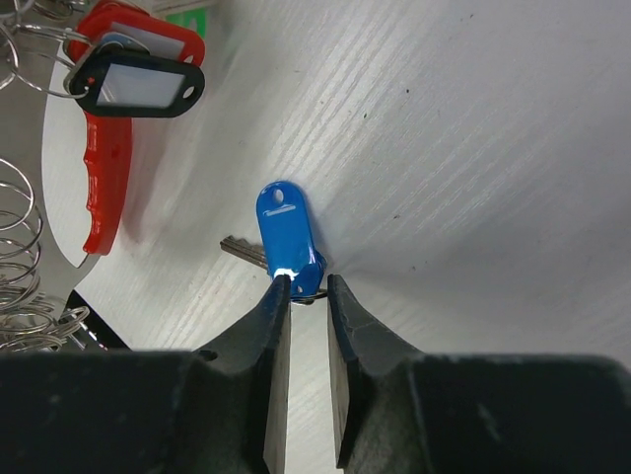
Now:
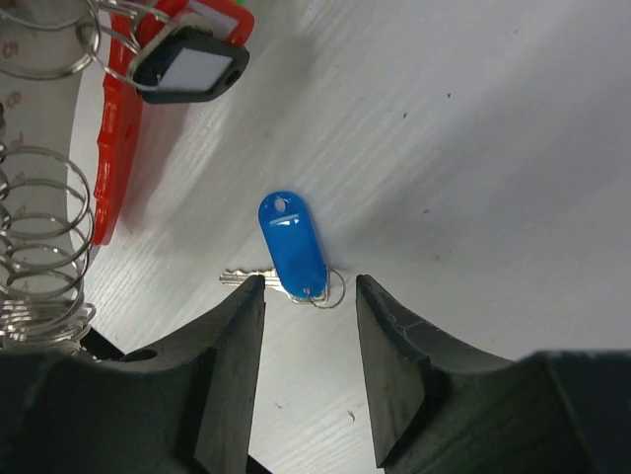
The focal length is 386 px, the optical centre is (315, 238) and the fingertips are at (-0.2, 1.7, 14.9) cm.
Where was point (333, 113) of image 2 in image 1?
[300, 115]
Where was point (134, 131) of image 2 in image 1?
[125, 150]
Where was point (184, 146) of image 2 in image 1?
[170, 159]
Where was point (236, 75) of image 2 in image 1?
[196, 92]
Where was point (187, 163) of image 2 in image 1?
[174, 175]
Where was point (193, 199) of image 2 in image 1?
[181, 209]
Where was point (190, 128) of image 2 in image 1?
[174, 142]
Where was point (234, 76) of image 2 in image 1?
[195, 93]
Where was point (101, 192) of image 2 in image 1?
[92, 204]
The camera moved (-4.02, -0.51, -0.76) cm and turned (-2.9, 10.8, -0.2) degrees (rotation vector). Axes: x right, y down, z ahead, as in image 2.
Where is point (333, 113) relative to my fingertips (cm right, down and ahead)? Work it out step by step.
Same point in image 1: (300, 115)
Lens distortion: small
With the camera's turn undone = (300, 115) rotated by (2.9, -10.8, 0.2) degrees = (225, 89)
Shift in x = 225 - 333 = -108 px
Pixels from centre = 225 - 315 = -90 px
Depth = (focal length · move right - pixels from centre · move ahead) / shift = (386 · (-4.02) - (-90) · (-0.76)) / (-108) = (-1551.72 - 68.4) / (-108) = -1620.12 / (-108) = 15.0 cm
Right of the camera = (x - centre x) · depth / focal length = (333 - 315) · 15.0 / 386 = 0.7 cm
Down from the camera = (y - centre y) · depth / focal length = (113 - 238) · 15.0 / 386 = -4.9 cm
Offset = (right, down, depth) - fingertips = (0.7, -4.9, 15.0) - (-0.2, 1.7, 14.9) = (0.9, -6.6, 0.1) cm
Between the fingers? no
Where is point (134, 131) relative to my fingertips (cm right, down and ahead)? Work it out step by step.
Same point in image 1: (125, 150)
Lens distortion: small
With the camera's turn undone = (125, 150) rotated by (2.9, -10.8, 0.2) degrees = (21, 116)
Shift in x = 21 - 134 = -113 px
Pixels from centre = 21 - 315 = -294 px
Depth = (focal length · move right - pixels from centre · move ahead) / shift = (386 · (-4.02) - (-294) · (-0.76)) / (-113) = (-1551.72 - 223.44) / (-113) = -1775.16 / (-113) = 15.7 cm
Right of the camera = (x - centre x) · depth / focal length = (134 - 315) · 15.7 / 386 = -7.4 cm
Down from the camera = (y - centre y) · depth / focal length = (131 - 238) · 15.7 / 386 = -4.4 cm
Offset = (right, down, depth) - fingertips = (-7.4, -4.4, 15.7) - (-0.2, 1.7, 14.9) = (-7.2, -6.1, 0.8) cm
Between the fingers? no
